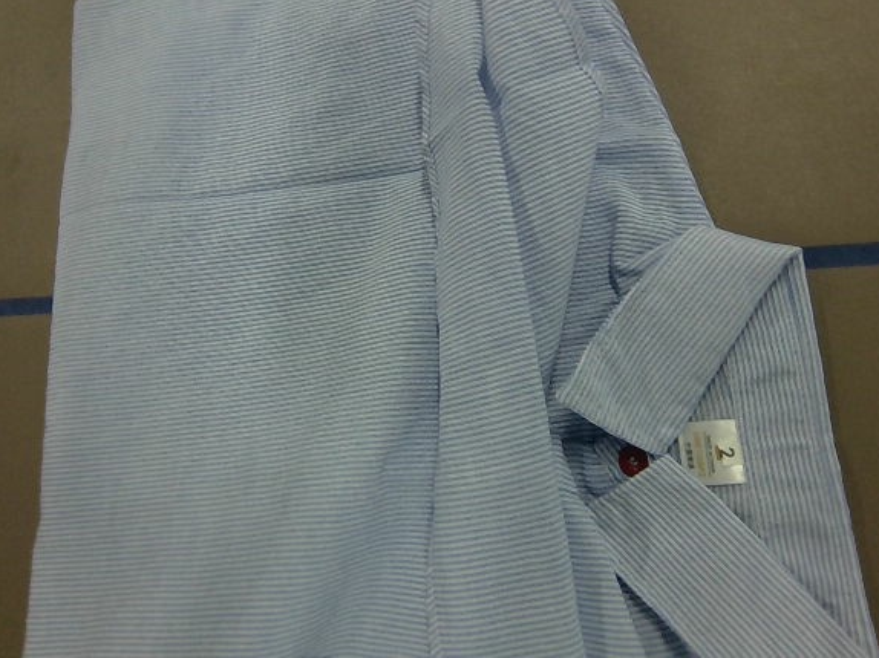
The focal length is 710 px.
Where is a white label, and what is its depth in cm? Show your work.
Position in the image: (711, 455)
Edge pixels: (708, 420), (713, 484)
Size in the image = sqrt((713 - 708)^2 + (484 - 420)^2) = 64 px
Physical size: about 2.6 cm
Depth = focal length * physical size / size in the image = 710 * 2.6 / 64 = 28.8 cm
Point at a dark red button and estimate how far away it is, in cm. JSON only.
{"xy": [633, 459], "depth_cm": 29.5}
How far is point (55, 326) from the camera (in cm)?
37.2
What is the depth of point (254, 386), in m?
0.341
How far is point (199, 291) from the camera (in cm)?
35.9
